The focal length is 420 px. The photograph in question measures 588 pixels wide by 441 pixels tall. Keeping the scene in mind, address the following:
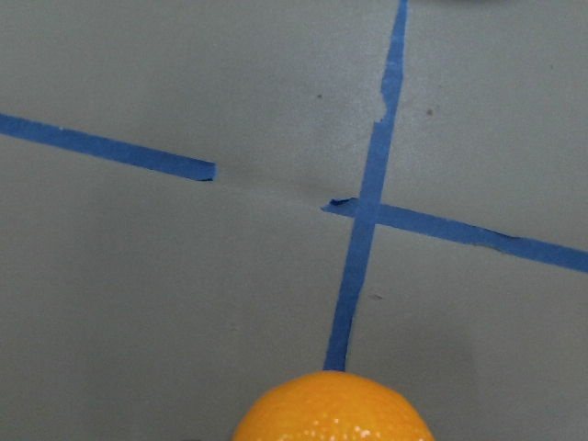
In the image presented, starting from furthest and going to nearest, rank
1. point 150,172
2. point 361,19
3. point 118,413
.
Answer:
point 361,19, point 150,172, point 118,413

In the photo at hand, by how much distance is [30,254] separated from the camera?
0.18 meters

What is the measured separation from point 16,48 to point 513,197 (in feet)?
0.82

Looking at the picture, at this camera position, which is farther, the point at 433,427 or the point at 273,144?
the point at 273,144

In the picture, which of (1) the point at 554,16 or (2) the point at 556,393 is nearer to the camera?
(2) the point at 556,393

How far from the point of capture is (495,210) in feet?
0.65

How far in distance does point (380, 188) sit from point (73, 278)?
0.463ft

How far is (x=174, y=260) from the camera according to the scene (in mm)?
185

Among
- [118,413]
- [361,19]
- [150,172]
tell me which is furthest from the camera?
[361,19]

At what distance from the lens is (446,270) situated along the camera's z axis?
19.1 cm

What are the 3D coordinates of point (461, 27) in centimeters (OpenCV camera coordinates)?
(8.8, -10.2, 22.4)

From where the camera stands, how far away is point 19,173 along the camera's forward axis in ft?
0.63

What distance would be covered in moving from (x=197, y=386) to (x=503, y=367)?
0.13 m

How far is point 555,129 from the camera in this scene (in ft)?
0.69

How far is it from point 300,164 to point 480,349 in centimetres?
11.4

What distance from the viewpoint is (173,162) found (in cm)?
19.6

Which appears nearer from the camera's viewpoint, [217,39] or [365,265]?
[365,265]

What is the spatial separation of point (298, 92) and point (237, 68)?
32mm

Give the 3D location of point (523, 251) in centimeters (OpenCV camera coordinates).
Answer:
(10.5, 1.5, 19.5)

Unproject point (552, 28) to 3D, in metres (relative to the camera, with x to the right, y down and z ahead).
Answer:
(0.138, -0.102, 0.227)

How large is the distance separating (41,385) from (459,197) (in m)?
0.20

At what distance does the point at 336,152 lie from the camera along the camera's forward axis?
202 mm

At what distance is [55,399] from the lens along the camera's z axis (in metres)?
0.17
